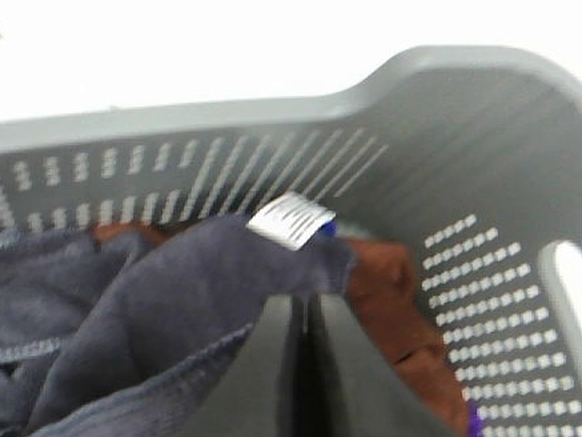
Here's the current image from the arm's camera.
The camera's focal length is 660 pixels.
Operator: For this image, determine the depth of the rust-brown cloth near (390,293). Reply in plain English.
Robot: Its depth is about 34.8 cm.
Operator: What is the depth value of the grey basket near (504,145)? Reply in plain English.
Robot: Roughly 28.5 cm from the viewpoint.
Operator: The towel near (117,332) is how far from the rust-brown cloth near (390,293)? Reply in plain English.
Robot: That's roughly 14.0 cm.
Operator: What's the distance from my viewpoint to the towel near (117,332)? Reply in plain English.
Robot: The towel near (117,332) sits about 28.9 cm away.
